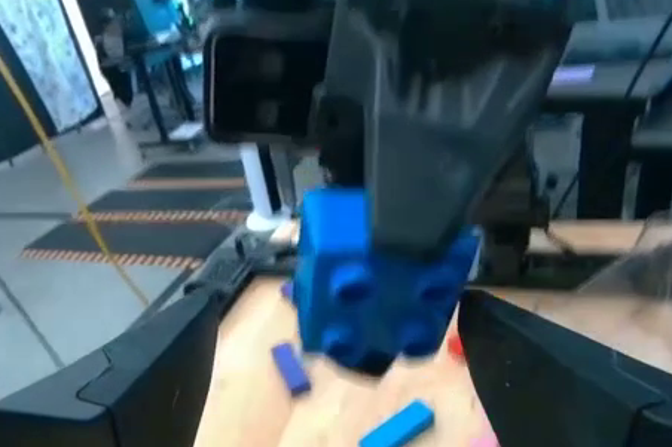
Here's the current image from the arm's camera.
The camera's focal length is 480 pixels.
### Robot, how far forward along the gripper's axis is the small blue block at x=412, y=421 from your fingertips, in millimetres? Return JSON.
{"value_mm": 268}

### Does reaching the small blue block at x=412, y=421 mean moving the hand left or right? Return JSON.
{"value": "right"}

